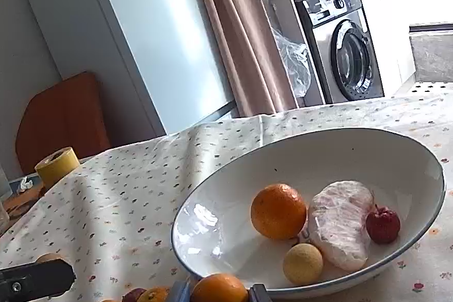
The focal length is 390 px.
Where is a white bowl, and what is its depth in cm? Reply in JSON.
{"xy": [214, 237], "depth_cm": 29.4}
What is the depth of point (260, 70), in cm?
126.9
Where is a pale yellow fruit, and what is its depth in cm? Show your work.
Position in the image: (303, 260)
Endpoints: (282, 264), (323, 264)
Apparent size = 323 - 282 = 41 px
Physical size ≈ 2.5 cm
Distance = focal length × physical size / apparent size = 390 × 2.5 / 41 = 23.8 cm
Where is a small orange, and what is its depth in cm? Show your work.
Position in the image: (277, 209)
Endpoints: (255, 196), (302, 227)
Apparent size = √((302 - 255)² + (227 - 196)²) = 56 px
Physical size ≈ 4.0 cm
Distance = focal length × physical size / apparent size = 390 × 4.0 / 56 = 27.9 cm
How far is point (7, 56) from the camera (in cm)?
121.2
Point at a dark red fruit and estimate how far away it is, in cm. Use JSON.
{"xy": [384, 220], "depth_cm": 23.1}
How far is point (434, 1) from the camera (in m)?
2.075
